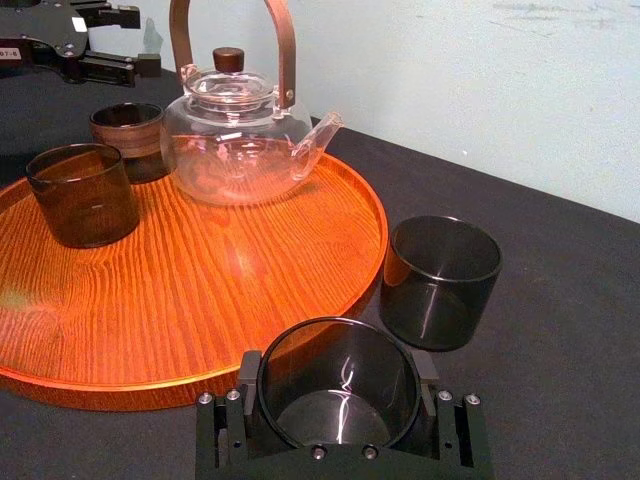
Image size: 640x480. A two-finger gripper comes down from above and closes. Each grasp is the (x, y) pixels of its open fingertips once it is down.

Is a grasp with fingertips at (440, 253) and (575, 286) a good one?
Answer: No

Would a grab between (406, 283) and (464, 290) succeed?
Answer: No

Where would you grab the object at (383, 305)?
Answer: [[370, 263], [506, 302]]

